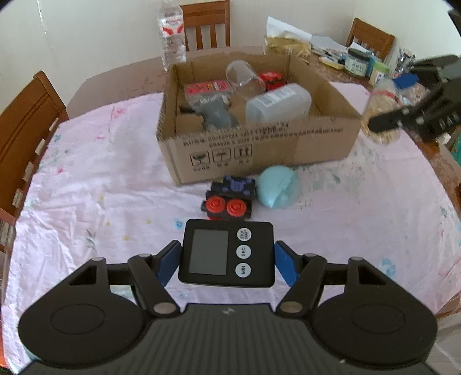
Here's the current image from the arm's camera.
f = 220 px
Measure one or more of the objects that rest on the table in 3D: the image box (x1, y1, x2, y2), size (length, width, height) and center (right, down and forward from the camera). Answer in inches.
- light blue ball: [256, 166, 301, 208], [2.0, 1.9, 0.8], [2.2, 0.1, 9.6] in

